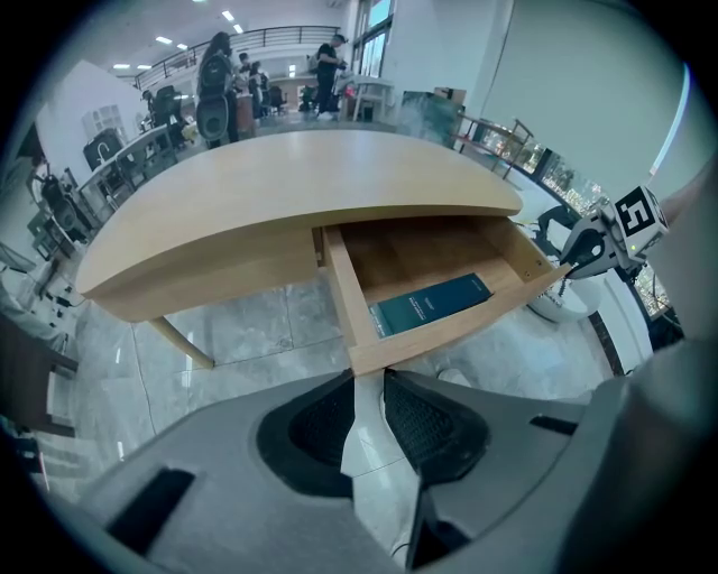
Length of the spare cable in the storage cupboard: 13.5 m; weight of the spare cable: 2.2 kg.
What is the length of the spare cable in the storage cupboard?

The spare cable is 13.5 m long.

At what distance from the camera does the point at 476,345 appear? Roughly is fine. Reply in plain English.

Estimated at 545 mm.

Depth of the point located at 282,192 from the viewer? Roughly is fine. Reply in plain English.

Roughly 148 mm.

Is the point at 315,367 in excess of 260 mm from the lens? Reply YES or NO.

YES

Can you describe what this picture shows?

A wide-angle view from a gripper shows a light wooden desk with a curved edge and a drawer holding a dark teal box, while another gripper is at the drawer's edge and people are in the large room behind.

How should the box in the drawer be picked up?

Reach in from above, grip the box gently across its narrow sides, and lift it clear of the drawer walls before moving it away.

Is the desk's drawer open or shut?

The drawer is open.

